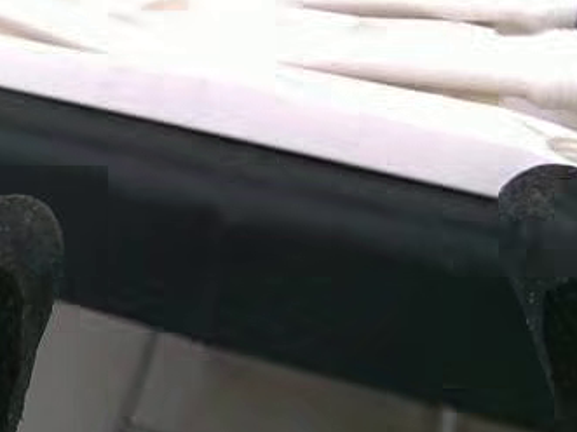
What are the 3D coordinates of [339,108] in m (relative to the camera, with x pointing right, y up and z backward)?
(0.028, 0.061, -0.403)

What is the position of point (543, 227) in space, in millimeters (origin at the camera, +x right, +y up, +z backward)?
(31, -1, -92)

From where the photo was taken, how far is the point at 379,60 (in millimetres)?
437

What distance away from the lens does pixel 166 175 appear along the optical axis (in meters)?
0.381

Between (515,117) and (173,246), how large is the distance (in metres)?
0.206

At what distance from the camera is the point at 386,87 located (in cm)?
43.0

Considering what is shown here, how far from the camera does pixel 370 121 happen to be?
400 millimetres

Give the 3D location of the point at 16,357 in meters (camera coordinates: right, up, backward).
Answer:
(-0.031, -0.016, -0.080)

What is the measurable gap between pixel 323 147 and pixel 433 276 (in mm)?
98

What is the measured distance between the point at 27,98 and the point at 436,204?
258mm

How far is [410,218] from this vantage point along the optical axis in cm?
36.5

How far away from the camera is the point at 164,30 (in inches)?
20.44

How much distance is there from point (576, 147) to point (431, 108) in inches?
3.07

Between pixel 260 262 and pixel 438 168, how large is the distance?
0.362ft

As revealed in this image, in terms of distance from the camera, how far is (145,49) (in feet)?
1.400

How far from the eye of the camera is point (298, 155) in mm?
412

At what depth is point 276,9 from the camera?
61.5 centimetres
